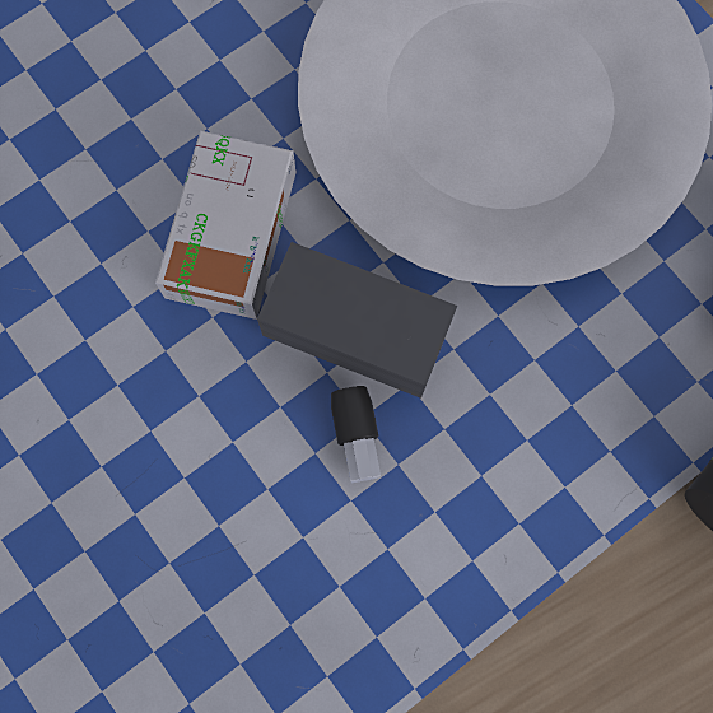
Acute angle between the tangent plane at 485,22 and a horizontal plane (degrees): 0 degrees
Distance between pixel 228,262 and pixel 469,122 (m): 0.12 m
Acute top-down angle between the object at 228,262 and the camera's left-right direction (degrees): 77 degrees
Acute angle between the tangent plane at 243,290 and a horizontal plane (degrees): 0 degrees
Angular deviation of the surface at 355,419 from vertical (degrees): 89 degrees
